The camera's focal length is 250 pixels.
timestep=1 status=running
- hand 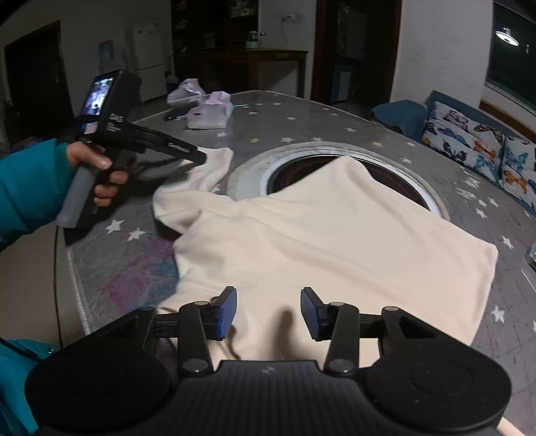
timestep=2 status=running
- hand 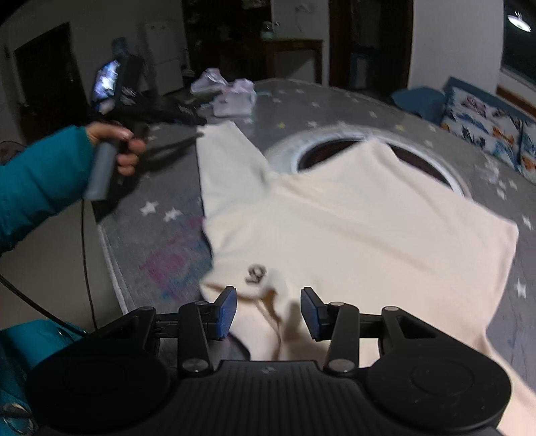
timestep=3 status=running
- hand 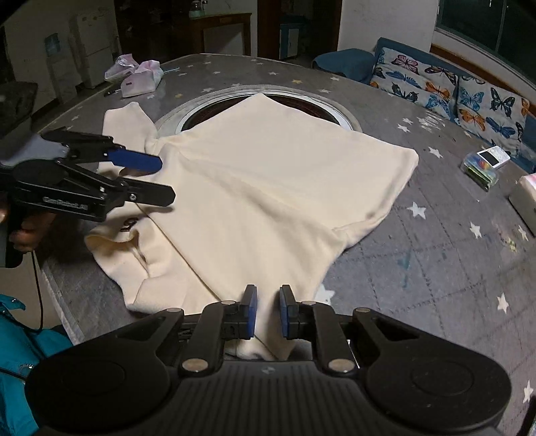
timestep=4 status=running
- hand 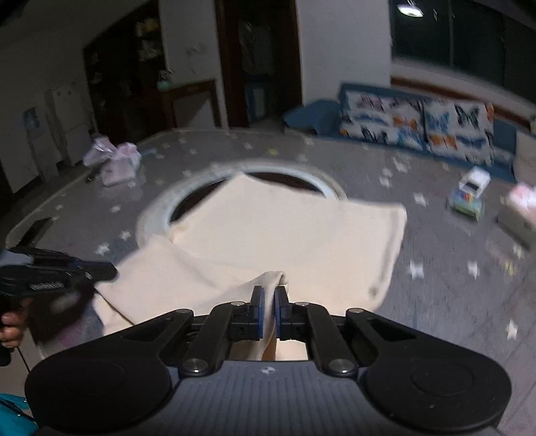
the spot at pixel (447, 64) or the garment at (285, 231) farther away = The spot at pixel (447, 64).
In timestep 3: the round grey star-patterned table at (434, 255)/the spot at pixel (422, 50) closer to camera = The round grey star-patterned table at (434, 255).
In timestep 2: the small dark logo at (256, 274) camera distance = 19.5 centimetres.
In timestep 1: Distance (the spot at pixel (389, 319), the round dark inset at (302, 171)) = 31.7 centimetres.
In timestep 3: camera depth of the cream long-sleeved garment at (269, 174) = 26.2 centimetres.
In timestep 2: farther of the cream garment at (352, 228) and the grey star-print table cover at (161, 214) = The grey star-print table cover.
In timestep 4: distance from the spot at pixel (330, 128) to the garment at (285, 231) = 146.8 centimetres.
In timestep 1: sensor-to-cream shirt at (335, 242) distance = 25.5 centimetres.
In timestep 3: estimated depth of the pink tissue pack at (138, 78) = 42.7 centimetres.
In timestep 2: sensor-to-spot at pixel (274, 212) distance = 25.5 centimetres.
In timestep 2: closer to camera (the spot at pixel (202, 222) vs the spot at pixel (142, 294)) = The spot at pixel (142, 294).
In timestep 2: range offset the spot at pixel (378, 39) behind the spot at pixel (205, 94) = 212.3 centimetres.
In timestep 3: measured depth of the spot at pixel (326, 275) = 19.0 centimetres.
